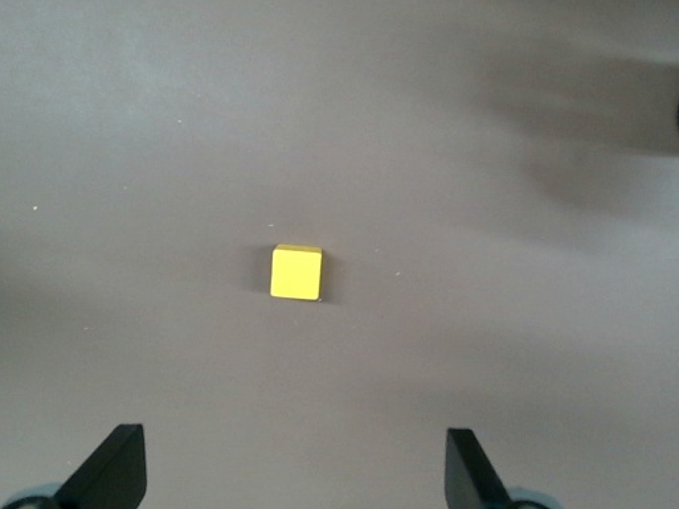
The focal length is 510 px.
What gripper opening do I need for the block?
A) 10.2 centimeters
B) 4.9 centimeters
B
